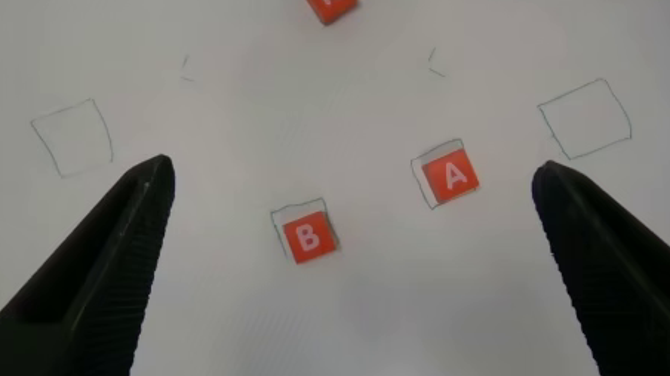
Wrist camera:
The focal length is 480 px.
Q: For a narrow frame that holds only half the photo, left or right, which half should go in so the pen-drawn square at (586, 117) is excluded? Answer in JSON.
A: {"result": "left"}
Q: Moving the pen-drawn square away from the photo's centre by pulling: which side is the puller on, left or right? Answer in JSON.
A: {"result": "right"}
